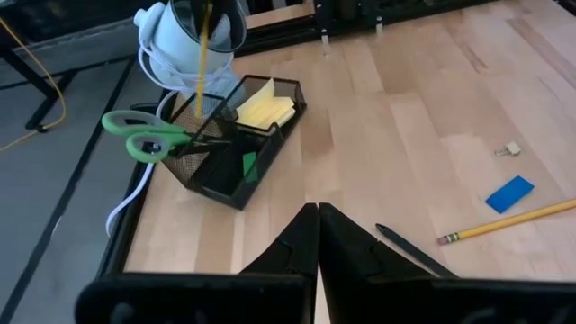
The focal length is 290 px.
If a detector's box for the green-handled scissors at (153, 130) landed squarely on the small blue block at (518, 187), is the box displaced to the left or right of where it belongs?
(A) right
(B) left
A
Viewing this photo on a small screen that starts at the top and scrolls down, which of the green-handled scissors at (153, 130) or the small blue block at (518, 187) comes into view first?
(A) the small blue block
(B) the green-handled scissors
B
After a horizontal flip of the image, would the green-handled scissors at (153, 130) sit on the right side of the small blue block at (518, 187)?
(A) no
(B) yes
B
